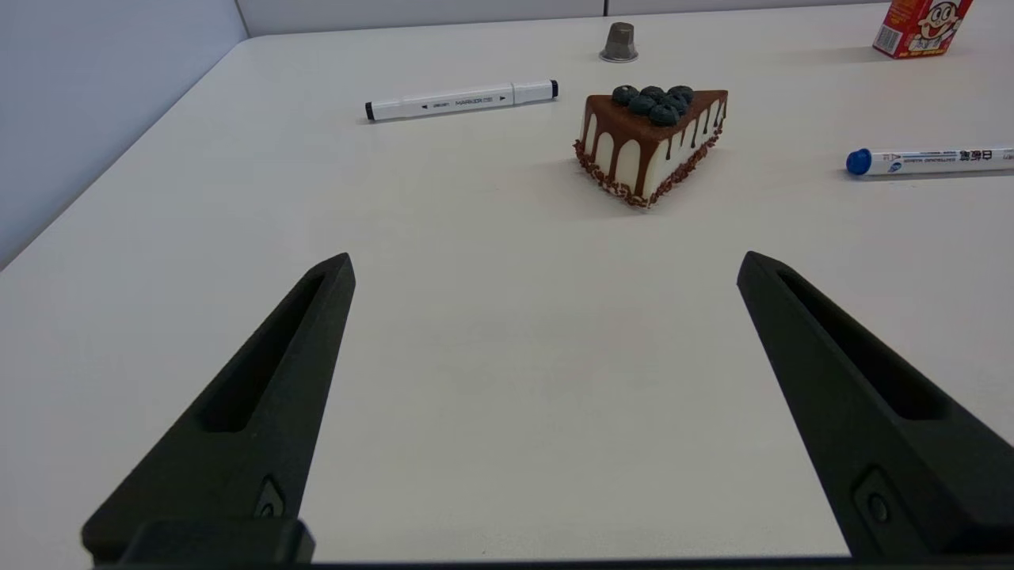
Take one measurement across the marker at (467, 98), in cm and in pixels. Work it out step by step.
Physical size ≈ 15.1 cm
Endpoints: (366, 111), (557, 88)
Apparent size = √((557 − 366)² + (111 − 88)²) = 192 px
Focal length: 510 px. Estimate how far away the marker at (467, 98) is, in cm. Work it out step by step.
Distance from the camera = focal length × physical size ÷ apparent size = 510 × 15.1 ÷ 192 = 40.1 cm
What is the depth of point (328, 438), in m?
0.20
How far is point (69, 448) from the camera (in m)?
0.20
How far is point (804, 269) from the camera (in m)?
0.26
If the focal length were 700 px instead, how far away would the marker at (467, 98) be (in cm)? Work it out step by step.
Distance from the camera = focal length × physical size ÷ apparent size = 700 × 15.1 ÷ 192 = 55.1 cm
